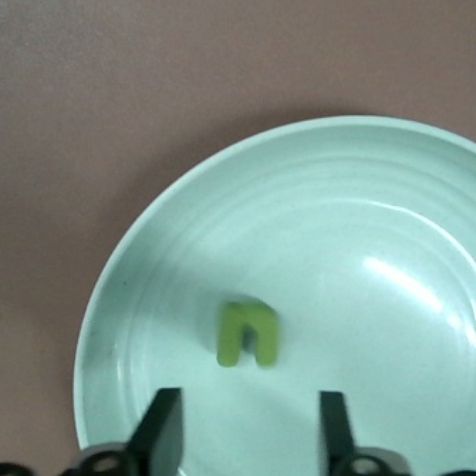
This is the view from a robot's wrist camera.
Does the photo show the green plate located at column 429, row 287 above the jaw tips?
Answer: Yes.
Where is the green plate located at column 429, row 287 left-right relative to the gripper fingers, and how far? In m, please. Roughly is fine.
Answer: Centering the tool tip on the green plate located at column 429, row 287 calls for a sideways translation of 0.07 m right.
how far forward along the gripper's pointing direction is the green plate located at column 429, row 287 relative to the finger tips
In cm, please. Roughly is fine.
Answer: Projected onto the approach axis, the distance from the fingertips to the green plate located at column 429, row 287 comes to 6 cm.
